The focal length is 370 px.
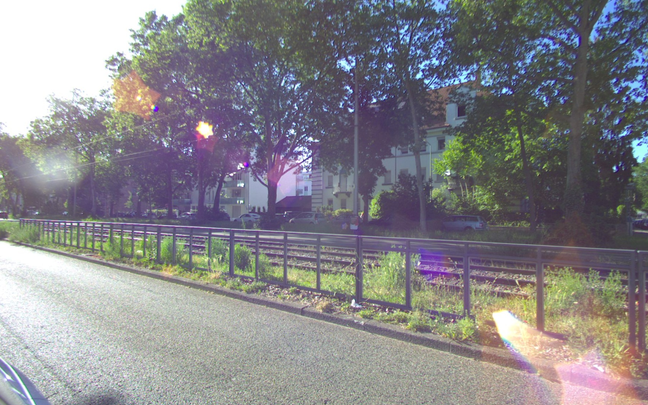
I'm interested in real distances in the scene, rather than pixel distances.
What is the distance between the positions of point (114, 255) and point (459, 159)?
3750 centimetres

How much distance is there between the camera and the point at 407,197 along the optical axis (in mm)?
24498

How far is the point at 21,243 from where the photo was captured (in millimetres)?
14966

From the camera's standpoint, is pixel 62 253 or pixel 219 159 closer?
pixel 62 253

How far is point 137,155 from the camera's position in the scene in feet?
131

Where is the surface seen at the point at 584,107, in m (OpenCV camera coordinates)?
(11.53, -4.11, 16.64)

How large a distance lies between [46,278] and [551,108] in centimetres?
2082

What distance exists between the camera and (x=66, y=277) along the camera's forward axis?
7.44 metres

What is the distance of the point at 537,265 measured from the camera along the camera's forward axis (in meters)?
10.2

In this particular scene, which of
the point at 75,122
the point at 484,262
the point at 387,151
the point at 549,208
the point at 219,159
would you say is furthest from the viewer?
the point at 75,122

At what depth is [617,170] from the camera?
39.9 meters

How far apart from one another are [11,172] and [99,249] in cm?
8413

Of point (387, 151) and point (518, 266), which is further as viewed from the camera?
point (387, 151)

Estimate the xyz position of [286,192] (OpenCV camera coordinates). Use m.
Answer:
(-7.23, -1.79, 70.13)

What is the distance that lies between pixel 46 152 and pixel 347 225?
45.1m

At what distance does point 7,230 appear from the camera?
60.5ft

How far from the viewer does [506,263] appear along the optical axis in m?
10.4

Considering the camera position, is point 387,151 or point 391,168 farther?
point 391,168

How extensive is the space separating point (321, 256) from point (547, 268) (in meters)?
6.25

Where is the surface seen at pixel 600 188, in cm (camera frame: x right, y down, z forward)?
(2533, -128, 3443)

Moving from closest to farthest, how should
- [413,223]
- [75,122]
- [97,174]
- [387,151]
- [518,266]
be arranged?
[518,266]
[413,223]
[387,151]
[75,122]
[97,174]

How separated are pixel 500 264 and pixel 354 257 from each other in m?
4.22

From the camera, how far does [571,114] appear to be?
20090 millimetres
